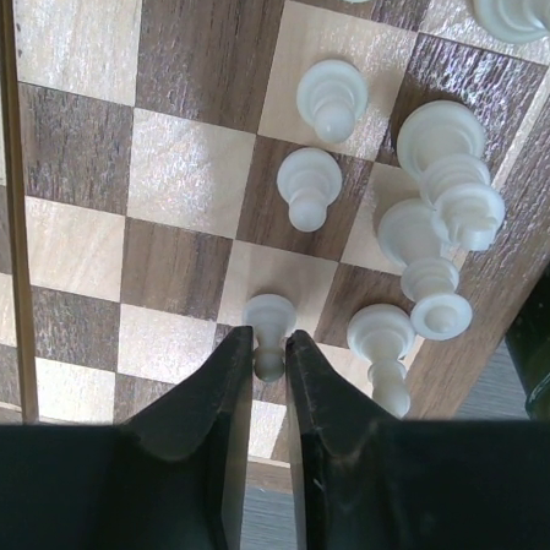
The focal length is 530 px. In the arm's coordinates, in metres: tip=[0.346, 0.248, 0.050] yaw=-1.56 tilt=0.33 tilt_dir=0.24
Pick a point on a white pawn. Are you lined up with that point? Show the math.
White pawn: at (270, 314)
Spot straight below the gripper: (265, 338)
Error right in the image: about 0.001 m
Error up in the image: about 0.005 m
Image right, in the arm's axes = (cos(yaw), sin(yaw)) = (cos(-1.56), sin(-1.56)) = (0.011, -1.000)
Image up, in the arm's axes = (-sin(yaw), cos(yaw)) = (1.000, 0.011)
Move = error right * image right + error up * image up = 0.001 * (0.011, -1.000) + 0.005 * (1.000, 0.011) = (0.005, -0.001) m
Target = tip + move = (0.346, 0.248) + (0.005, -0.001) = (0.351, 0.247) m
Length of the move = sqrt(0.005^2 + (-0.001)^2) = 0.005 m
Lined up (within 0.02 m)? 0.005 < 0.02, so yes
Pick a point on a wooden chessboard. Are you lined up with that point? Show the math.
Wooden chessboard: at (165, 59)
Spot straight below the gripper: (265, 338)
Error right in the image: about -0.022 m
Error up in the image: about 0.072 m
Image right, in the arm's axes = (cos(yaw), sin(yaw)) = (cos(-1.56), sin(-1.56)) = (0.011, -1.000)
Image up, in the arm's axes = (-sin(yaw), cos(yaw)) = (1.000, 0.011)
Move = error right * image right + error up * image up = -0.022 * (0.011, -1.000) + 0.072 * (1.000, 0.011) = (0.072, 0.023) m
Target = tip + move = (0.346, 0.248) + (0.072, 0.023) = (0.418, 0.271) m
Length of the move = sqrt(0.072^2 + 0.023^2) = 0.076 m
Lined up (within 0.02 m)? 0.076 >= 0.02, so no
